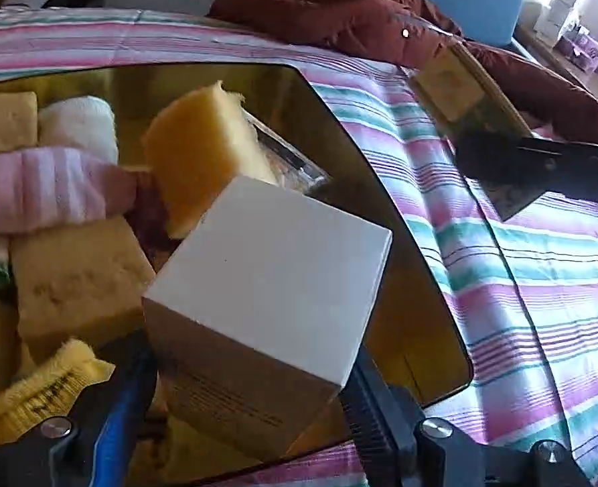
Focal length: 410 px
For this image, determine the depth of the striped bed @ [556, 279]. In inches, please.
Its depth is about 13.1 in.

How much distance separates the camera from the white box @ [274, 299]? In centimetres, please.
About 9.2 cm from the camera.

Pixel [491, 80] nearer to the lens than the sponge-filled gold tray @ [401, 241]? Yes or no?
yes

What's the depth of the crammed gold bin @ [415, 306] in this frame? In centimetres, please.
About 21.6 cm from the camera.

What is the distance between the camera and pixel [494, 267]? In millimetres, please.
Looks like 305 mm.

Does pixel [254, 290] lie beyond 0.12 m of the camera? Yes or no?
no

